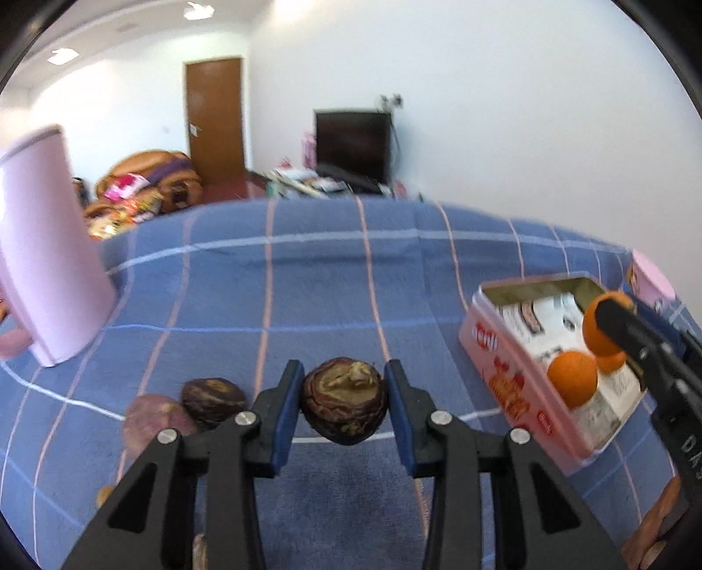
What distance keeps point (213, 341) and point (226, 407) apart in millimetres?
79

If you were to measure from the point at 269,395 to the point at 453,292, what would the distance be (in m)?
0.20

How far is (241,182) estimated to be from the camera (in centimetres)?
354.6

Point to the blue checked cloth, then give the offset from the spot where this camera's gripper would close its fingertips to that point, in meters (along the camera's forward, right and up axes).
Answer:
[316, 285], offset (0.103, -0.023, 0.047)

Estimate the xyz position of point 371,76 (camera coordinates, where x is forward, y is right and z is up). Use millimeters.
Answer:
(1276, 181, 1440)

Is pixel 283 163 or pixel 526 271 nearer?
pixel 526 271

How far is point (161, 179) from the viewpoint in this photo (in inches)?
93.60

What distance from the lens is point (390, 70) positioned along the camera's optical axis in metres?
1.15

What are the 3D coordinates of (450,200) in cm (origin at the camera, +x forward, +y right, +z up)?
(123.9, 55.3, 51.1)

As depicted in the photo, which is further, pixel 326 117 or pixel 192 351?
pixel 326 117

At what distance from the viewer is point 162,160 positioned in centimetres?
251.7

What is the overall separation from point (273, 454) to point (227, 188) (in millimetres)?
3968

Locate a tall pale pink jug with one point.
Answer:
(48,267)

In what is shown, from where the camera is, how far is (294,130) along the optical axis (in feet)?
7.45

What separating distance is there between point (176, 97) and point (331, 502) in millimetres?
4389

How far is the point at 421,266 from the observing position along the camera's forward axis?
24.3cm

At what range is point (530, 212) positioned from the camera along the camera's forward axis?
2.950ft

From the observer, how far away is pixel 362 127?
4.418ft

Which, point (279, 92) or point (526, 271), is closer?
point (526, 271)
